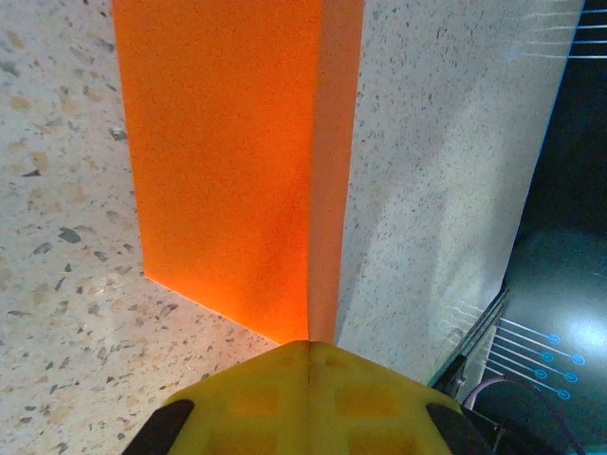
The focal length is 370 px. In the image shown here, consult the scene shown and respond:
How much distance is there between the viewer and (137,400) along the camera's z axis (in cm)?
11.5

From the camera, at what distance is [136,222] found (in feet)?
0.320

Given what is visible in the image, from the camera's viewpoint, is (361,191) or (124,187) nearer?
(124,187)

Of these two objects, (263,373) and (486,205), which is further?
(486,205)

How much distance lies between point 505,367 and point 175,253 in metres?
0.743

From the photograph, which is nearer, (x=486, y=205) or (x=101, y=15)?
(x=101, y=15)

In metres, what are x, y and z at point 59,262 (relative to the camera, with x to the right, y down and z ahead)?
(-0.057, 0.008, 0.086)

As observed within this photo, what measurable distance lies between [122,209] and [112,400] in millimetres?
58

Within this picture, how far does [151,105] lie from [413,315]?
265 millimetres

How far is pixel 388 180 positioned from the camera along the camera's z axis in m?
0.198

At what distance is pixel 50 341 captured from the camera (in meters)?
0.090

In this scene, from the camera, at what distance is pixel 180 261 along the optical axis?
0.319 ft

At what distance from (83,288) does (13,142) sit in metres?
0.038

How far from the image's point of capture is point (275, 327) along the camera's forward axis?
93mm

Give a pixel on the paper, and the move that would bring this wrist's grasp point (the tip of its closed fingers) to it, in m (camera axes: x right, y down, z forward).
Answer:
[229,161], offset (-0.018, -0.049, -0.011)

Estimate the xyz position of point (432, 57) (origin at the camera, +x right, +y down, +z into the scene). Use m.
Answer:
(0.069, -0.090, 0.195)

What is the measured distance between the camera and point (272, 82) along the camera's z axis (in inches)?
2.86

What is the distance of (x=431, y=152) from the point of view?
0.229 m
